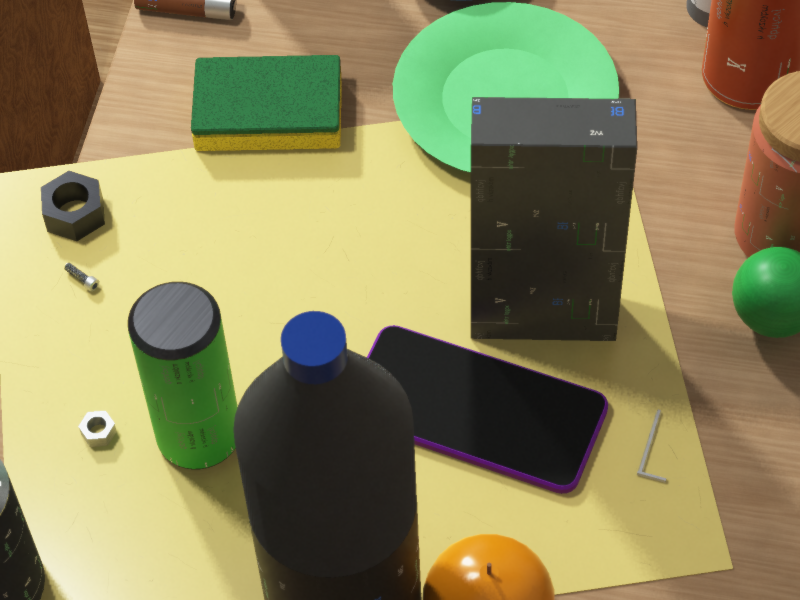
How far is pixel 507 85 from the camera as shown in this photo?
4.621 feet

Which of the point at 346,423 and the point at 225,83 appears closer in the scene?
the point at 346,423

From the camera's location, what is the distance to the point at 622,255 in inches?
47.84

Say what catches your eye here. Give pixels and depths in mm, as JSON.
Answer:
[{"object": "hex key", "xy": [647, 450], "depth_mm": 1246}, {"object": "nut", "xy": [94, 421], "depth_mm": 1266}]

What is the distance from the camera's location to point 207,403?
119.0 cm

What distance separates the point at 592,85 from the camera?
1.397m

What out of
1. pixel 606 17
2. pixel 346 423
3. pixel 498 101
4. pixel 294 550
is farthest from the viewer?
pixel 606 17

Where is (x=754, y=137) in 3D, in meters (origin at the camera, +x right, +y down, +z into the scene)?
(0.216, -0.099, 1.244)

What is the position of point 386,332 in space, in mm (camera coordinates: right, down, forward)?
(-9, 21, 1293)

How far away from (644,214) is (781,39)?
14.4cm

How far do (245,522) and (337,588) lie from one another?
0.193 meters

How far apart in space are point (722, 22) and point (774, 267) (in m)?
0.184

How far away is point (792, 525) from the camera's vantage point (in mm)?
1220

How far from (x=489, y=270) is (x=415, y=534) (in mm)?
220

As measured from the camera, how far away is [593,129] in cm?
113.6

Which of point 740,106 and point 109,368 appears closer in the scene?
point 109,368

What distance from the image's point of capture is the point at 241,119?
1372 mm

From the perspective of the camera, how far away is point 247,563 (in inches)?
47.81
